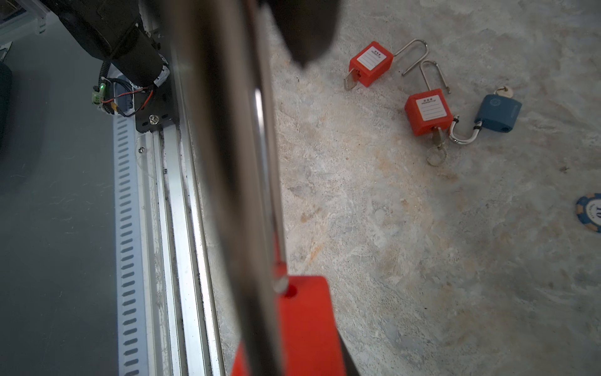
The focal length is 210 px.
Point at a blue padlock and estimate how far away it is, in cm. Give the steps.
Position in the image: (499, 108)
Edges: (491, 129), (508, 88)
Size in pixels = √((508 - 491)² + (129 - 88)²) = 44 px
True size ≈ 5.7 cm
Depth = focal length · true size / size in pixels = 210 · 5.7 / 44 = 27.2 cm
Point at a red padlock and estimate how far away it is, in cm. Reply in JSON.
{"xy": [426, 107], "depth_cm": 25.9}
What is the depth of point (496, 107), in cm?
25.2
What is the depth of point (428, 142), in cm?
26.9
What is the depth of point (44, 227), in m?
0.331
